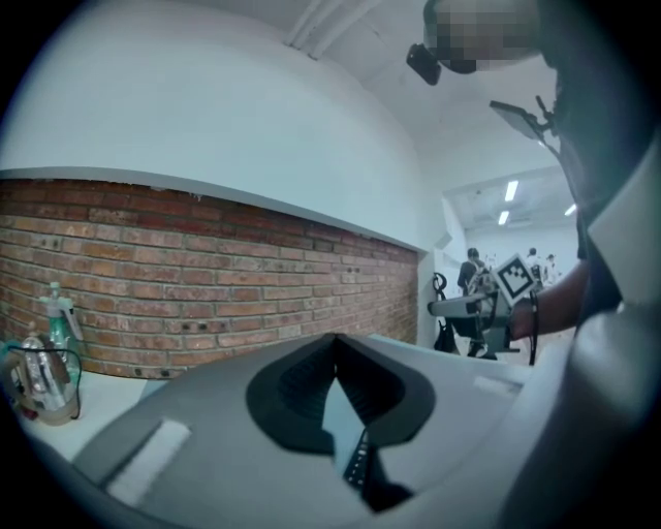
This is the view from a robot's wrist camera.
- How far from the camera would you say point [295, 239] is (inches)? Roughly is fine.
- Approximately 27 in
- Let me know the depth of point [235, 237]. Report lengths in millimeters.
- Approximately 526 mm
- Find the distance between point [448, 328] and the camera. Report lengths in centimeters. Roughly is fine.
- Approximately 110 cm
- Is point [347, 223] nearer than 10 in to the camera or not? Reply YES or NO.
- NO
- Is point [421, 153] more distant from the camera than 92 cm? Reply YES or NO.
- YES
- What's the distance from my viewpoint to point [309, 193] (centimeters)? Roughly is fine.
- Approximately 59 cm
